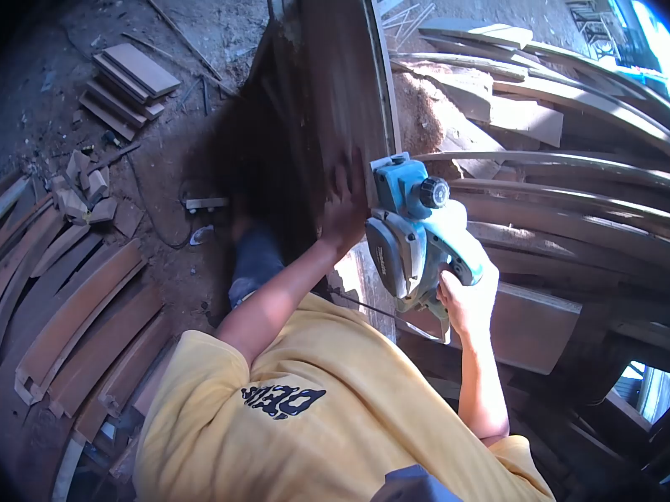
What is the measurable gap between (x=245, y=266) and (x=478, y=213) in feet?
3.39

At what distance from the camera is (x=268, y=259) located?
0.62 metres

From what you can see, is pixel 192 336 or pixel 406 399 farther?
pixel 192 336

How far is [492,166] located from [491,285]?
878 mm

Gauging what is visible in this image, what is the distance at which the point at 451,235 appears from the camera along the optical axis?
0.31m

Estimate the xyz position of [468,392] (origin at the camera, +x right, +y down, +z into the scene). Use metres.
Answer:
(0.211, 0.223, 0.324)

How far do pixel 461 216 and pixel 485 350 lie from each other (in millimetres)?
200

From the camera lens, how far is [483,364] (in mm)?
303

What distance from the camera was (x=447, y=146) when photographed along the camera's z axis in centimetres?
100.1

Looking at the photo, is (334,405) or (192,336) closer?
(334,405)

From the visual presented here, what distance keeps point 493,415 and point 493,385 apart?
5.6cm

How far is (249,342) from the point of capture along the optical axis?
366mm

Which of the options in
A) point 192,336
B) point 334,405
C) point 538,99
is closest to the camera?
point 334,405

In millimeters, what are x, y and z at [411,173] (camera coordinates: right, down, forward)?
(108, -110, 343)

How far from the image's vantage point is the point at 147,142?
87.2 cm

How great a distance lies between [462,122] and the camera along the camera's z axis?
0.92 m

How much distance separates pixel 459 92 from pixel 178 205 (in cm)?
136.9

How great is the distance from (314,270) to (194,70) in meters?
1.13

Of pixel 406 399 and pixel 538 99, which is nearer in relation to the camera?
pixel 406 399

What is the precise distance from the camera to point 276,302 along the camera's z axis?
0.40m

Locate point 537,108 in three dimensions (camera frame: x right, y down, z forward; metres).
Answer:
(0.840, -0.615, 0.707)

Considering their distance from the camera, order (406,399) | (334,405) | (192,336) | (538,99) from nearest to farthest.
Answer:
(334,405), (406,399), (192,336), (538,99)

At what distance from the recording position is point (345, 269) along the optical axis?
69.5 centimetres
